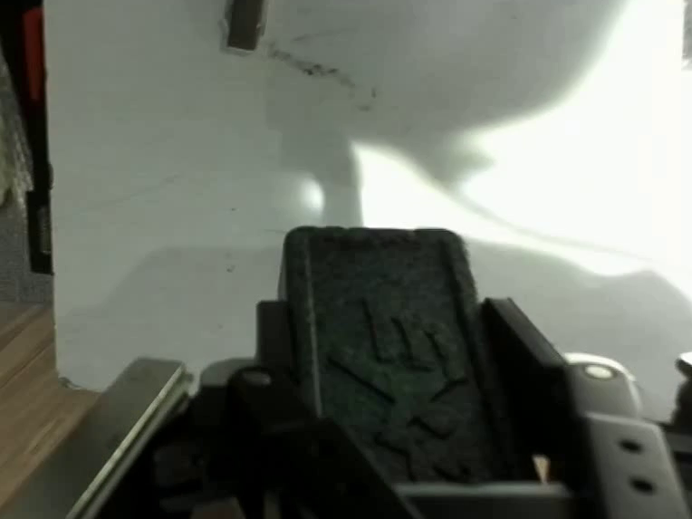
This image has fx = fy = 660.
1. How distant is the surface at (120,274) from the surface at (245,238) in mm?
The segment joining the surface at (245,238) and the surface at (120,274) has a length of 53 millimeters.
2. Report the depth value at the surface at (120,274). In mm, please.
The estimated depth of the surface at (120,274) from the camera is 250 millimeters.
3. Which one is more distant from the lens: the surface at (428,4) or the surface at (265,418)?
Measured from the camera, the farther of the surface at (428,4) and the surface at (265,418) is the surface at (428,4).
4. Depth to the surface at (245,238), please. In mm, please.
The surface at (245,238) lies at roughly 243 millimeters from the camera.
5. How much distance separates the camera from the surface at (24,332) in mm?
From where the picture was taken, the surface at (24,332) is about 1025 millimeters away.
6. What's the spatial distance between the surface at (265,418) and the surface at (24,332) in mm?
The actual distance between the surface at (265,418) and the surface at (24,332) is close to 1054 millimeters.
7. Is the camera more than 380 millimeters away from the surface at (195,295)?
no
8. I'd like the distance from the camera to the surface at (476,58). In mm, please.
The camera is separated from the surface at (476,58) by 224 millimeters.
